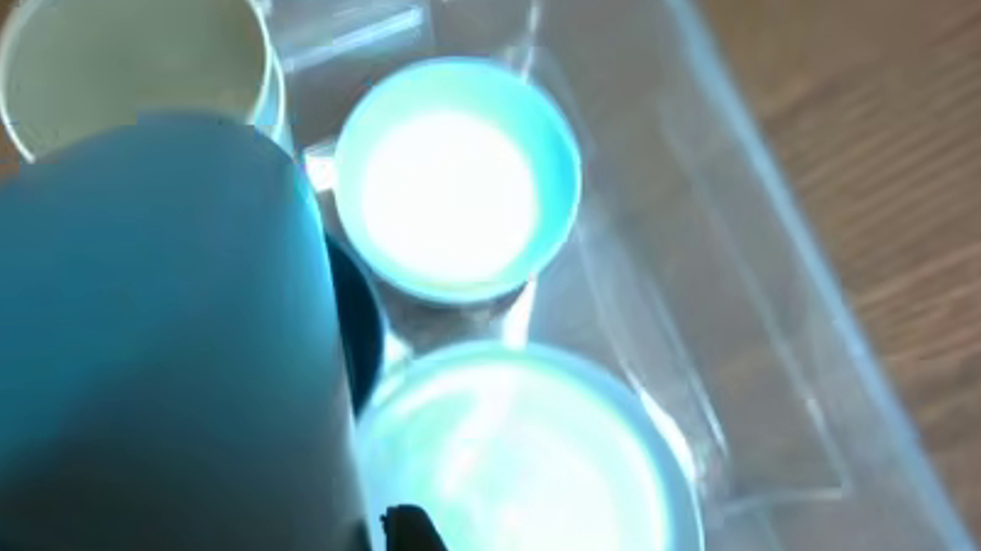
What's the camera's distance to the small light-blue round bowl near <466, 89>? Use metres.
0.410 m
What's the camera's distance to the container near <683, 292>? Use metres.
0.439 m
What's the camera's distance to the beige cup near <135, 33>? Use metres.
0.282 m
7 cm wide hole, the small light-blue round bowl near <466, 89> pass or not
no
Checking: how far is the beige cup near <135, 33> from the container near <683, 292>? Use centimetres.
31.7 cm
